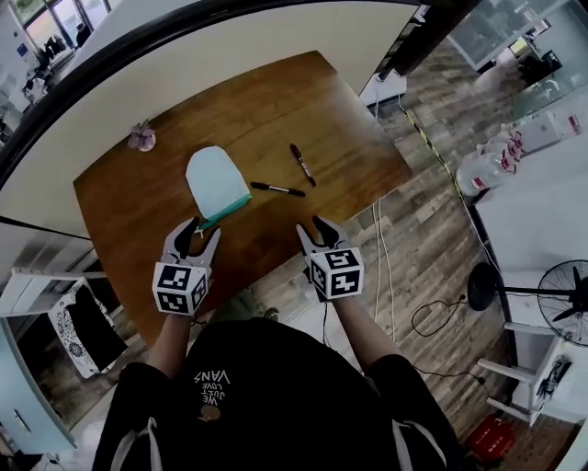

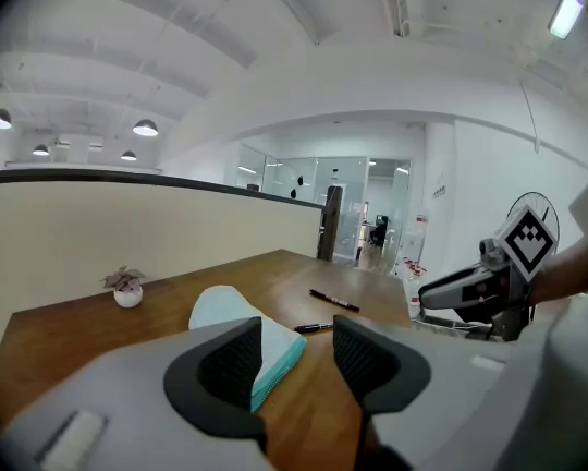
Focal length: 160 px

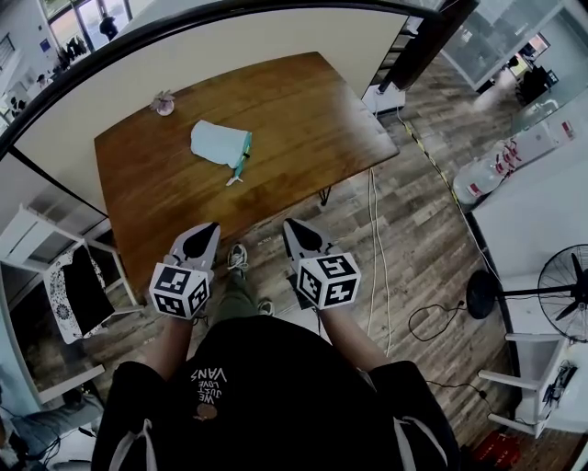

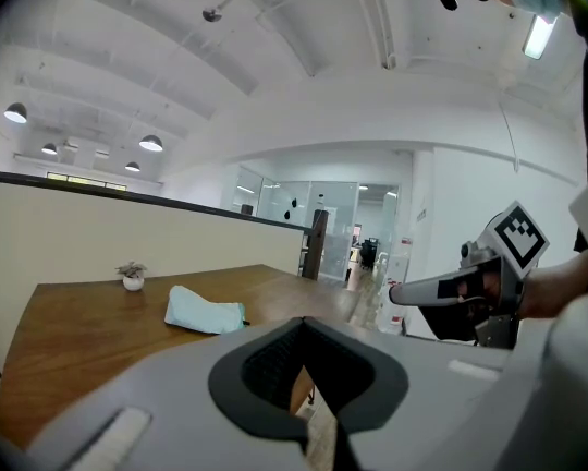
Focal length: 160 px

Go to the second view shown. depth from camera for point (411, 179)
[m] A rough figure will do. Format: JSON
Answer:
{"value_m": 2.7}
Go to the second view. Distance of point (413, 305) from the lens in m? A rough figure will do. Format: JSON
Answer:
{"value_m": 1.5}
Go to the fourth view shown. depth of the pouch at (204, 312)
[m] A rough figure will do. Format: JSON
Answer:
{"value_m": 0.3}
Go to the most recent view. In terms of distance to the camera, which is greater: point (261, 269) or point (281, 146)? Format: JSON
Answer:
{"value": "point (281, 146)"}
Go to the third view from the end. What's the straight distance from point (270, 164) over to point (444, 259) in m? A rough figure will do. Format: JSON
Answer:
{"value_m": 4.4}
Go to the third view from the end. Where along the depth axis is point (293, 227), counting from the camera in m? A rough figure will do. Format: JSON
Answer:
{"value_m": 1.0}
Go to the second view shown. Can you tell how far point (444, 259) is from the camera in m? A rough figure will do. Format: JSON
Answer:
{"value_m": 1.2}
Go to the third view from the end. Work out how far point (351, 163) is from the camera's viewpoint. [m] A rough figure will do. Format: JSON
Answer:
{"value_m": 3.5}
